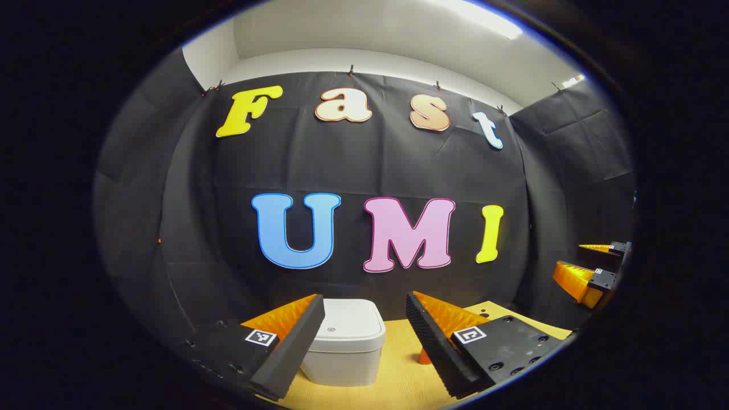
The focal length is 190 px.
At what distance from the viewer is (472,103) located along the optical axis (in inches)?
27.76

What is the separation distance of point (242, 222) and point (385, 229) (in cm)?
54.5

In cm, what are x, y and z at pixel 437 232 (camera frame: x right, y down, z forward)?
(28.2, 9.7, 66.3)

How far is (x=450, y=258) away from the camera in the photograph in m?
0.67

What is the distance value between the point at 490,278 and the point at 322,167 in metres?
0.96

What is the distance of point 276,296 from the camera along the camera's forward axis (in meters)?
0.62

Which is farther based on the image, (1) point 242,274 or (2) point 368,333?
(1) point 242,274

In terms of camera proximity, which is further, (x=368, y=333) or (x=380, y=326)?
(x=380, y=326)

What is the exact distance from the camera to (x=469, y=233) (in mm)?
681

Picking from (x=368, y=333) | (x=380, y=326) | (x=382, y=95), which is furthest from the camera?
(x=382, y=95)

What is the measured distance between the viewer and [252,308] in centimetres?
60.0

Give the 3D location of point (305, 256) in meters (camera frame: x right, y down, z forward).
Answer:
(-0.211, 0.189, 0.610)

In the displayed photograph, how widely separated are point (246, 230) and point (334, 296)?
1.473ft

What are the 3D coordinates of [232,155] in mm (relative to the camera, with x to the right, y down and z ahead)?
(-538, -251, 566)

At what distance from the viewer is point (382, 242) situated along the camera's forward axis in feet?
2.12

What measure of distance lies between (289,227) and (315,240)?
0.11 meters

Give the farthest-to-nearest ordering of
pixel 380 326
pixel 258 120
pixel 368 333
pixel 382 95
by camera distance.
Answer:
pixel 382 95, pixel 258 120, pixel 380 326, pixel 368 333

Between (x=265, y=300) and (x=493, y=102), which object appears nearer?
(x=265, y=300)

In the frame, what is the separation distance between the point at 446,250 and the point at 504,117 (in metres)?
0.97

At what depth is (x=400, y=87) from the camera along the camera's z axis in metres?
0.69

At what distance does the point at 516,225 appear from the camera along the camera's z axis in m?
0.70

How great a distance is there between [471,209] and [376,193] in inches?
16.43

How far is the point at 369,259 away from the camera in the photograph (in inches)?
25.39
